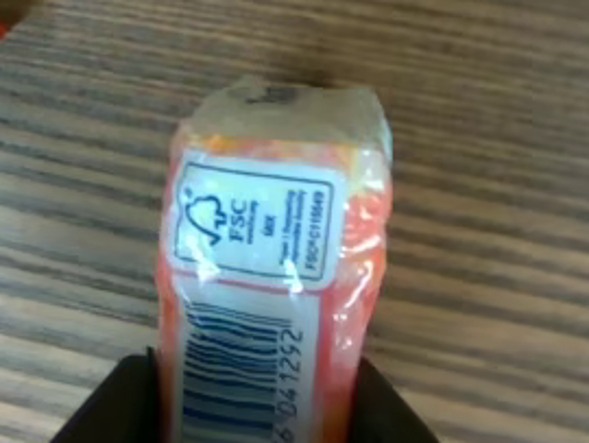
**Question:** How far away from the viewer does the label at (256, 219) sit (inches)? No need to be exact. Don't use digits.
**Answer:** Three inches.

